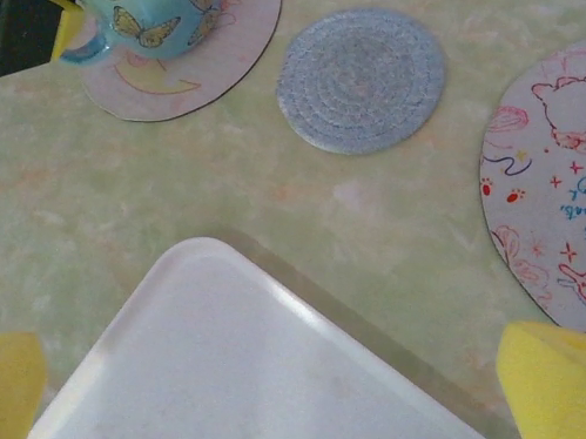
Prompt: Which has the lower depth value, the blue-grey coaster at <361, 81> or the drawn pink coaster at <557, 163>?
A) the drawn pink coaster
B) the blue-grey coaster
Response: A

Prompt: The blue-grey coaster at <361, 81> width?
A) 342 millimetres
B) 103 millimetres
C) 188 millimetres
D) 57 millimetres
Response: B

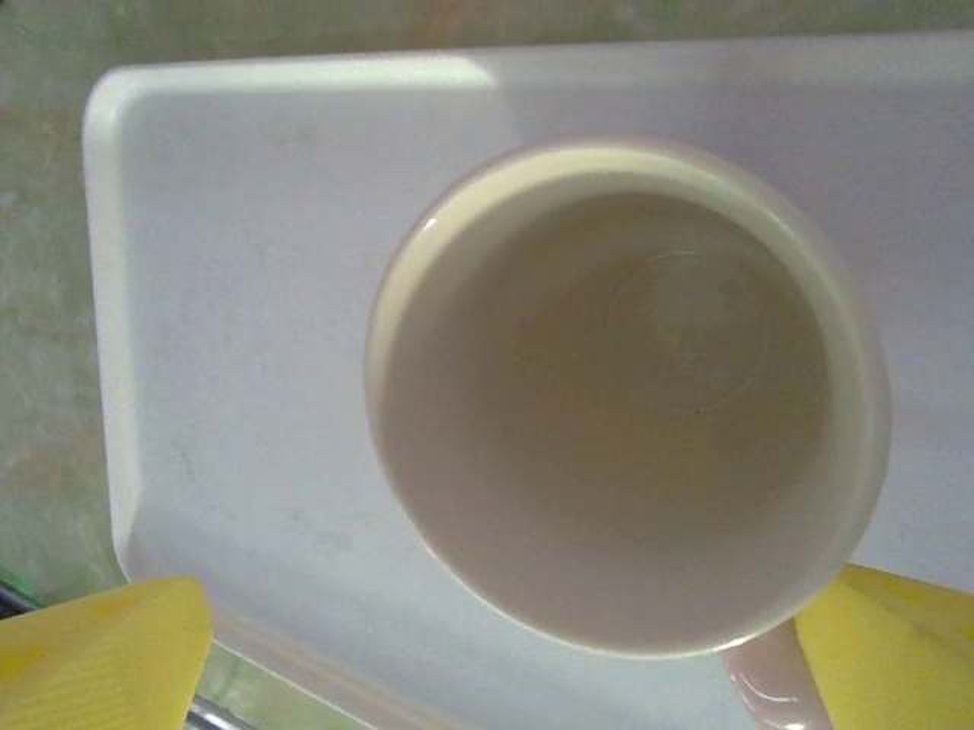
Prompt: Which has the lower depth value, the white tray or the cup?
A) the white tray
B) the cup
Response: B

Prompt: The cup width?
A) 132 millimetres
B) 80 millimetres
Response: B

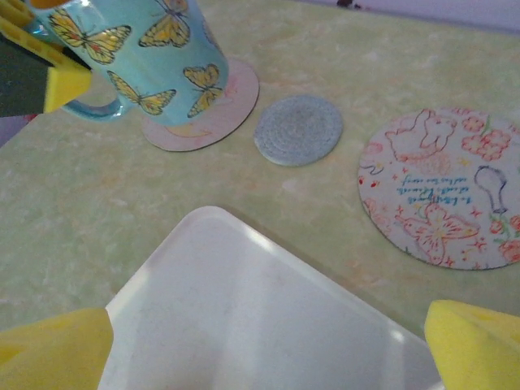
Prompt: Which has the lower depth value, the drawn pink coaster at <439, 171> or the blue-grey coaster at <298, 130>?
A) the blue-grey coaster
B) the drawn pink coaster
Response: B

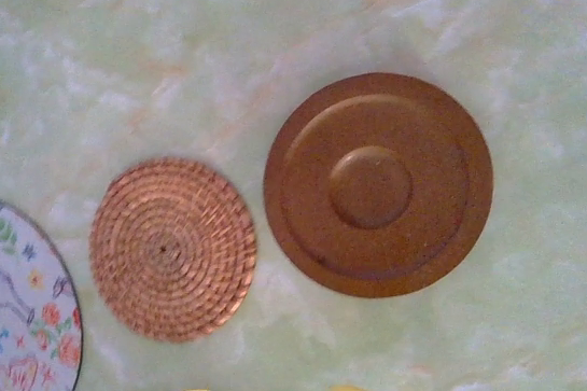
Prompt: Which has the lower depth value, the brown wooden coaster at <379, 177> or the woven round coaster at <173, 241>?
A) the brown wooden coaster
B) the woven round coaster
Response: A

